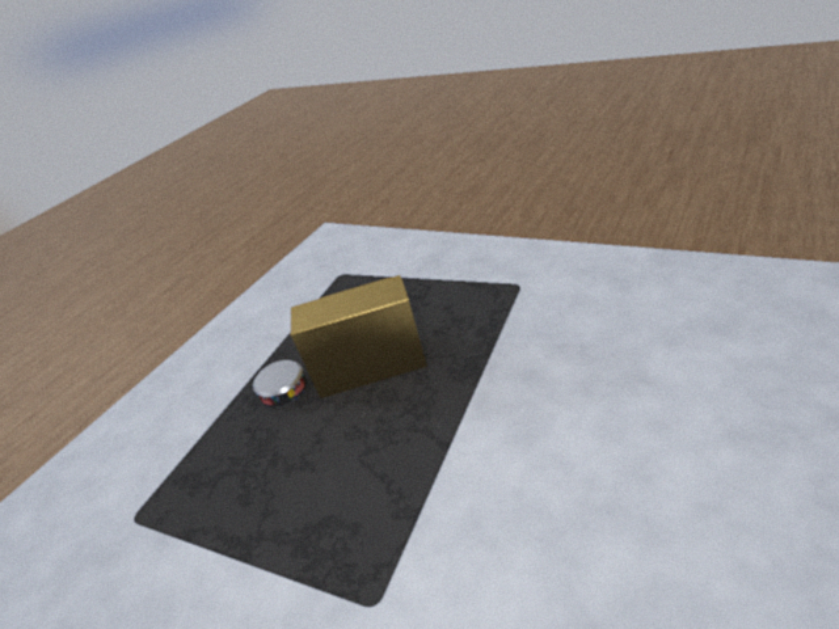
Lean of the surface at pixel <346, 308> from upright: 90 degrees
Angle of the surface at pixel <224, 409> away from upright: 87 degrees
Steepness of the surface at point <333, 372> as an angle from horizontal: 90 degrees
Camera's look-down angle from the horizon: 36 degrees
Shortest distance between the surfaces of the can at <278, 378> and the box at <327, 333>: 0.8 inches
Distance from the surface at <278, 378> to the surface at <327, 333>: 5.8 inches
